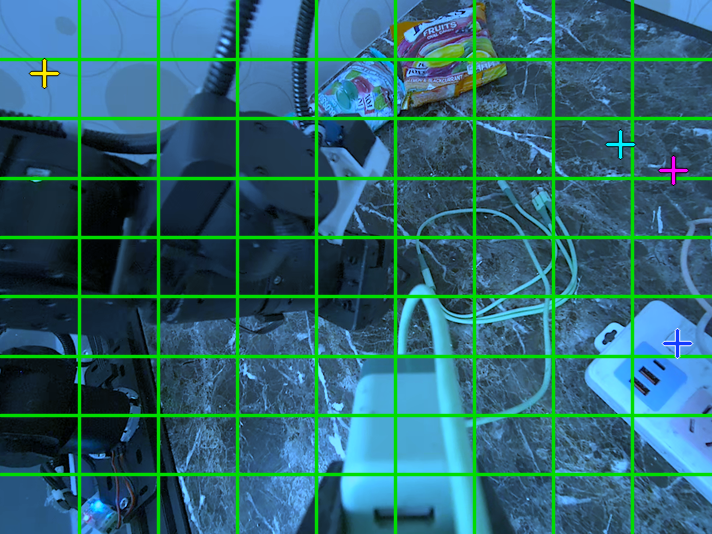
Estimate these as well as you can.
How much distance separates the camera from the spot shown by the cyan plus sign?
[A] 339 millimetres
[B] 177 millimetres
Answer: [A] 339 millimetres
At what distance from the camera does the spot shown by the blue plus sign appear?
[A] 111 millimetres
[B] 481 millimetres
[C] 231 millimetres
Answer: [C] 231 millimetres
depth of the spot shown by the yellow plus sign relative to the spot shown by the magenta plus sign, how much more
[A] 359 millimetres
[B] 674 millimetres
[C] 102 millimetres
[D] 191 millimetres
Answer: [D] 191 millimetres
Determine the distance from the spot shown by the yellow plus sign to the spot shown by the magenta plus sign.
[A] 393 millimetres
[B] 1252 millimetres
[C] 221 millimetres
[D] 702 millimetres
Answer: [D] 702 millimetres
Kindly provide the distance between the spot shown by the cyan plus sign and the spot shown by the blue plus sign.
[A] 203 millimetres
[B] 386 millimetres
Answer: [A] 203 millimetres
